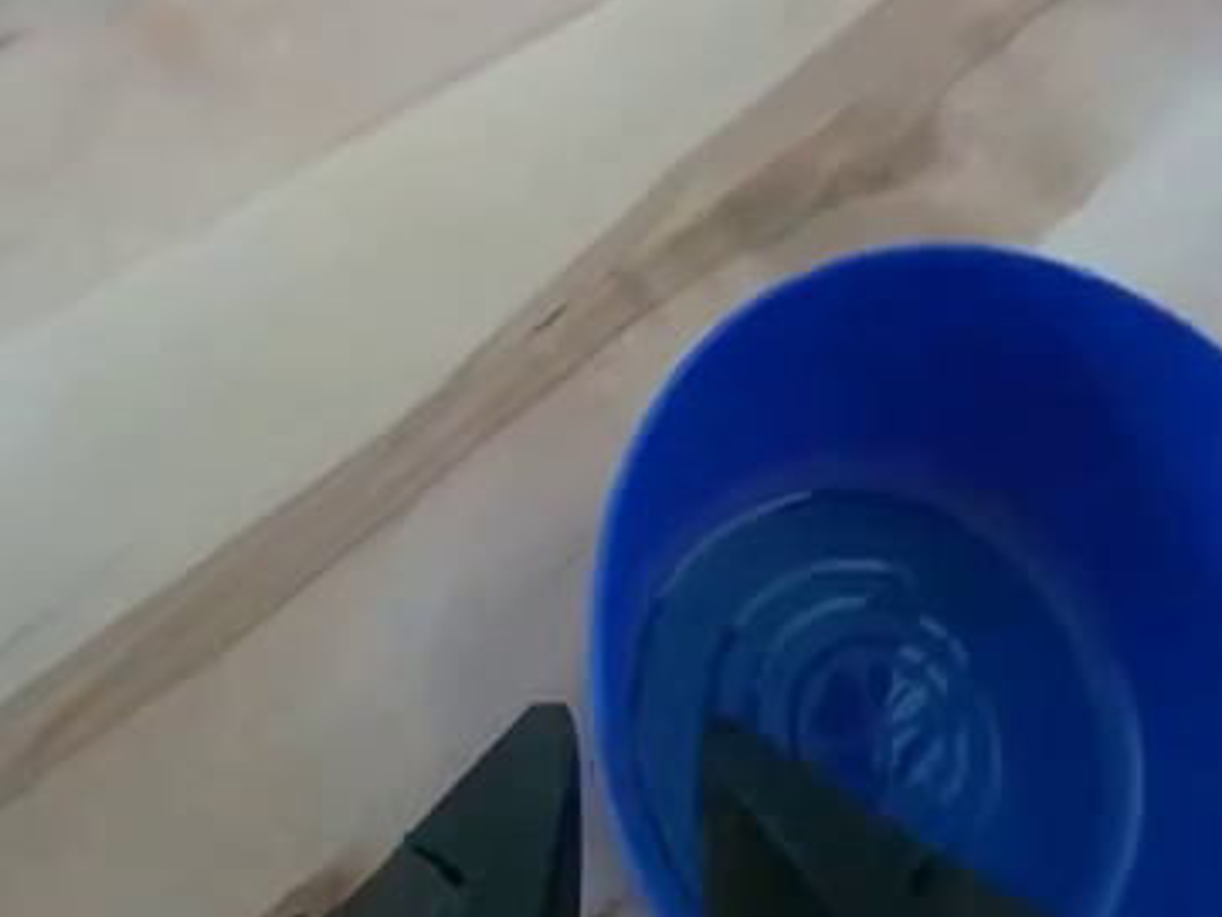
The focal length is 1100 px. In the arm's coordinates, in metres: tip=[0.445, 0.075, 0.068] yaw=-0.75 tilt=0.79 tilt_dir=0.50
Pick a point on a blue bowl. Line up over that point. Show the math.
Blue bowl: pixel (996, 555)
Where the gripper would land: (513, 836)
Gap right in the picture ≈ 0.077 m
Gap up in the picture ≈ 0.045 m
Picture right, in the arm's axes = (cos(yaw), sin(yaw)) = (cos(-0.75), sin(-0.75)) = (0.732, -0.682)
Picture up, in the arm's axes = (-sin(yaw), cos(yaw)) = (0.682, 0.732)
Move = gap right × picture right + gap up × picture up = 0.077 × (0.732, -0.682) + 0.045 × (0.682, 0.732) = (0.087, -0.020) m
Target = tip + move = (0.445, 0.075) + (0.087, -0.020) = (0.532, 0.055) m
Length of the move = √(0.087² + (-0.020)²) = 0.089 m
Lined up already (within 0.02 m)? 0.089 ≥ 0.02, so no
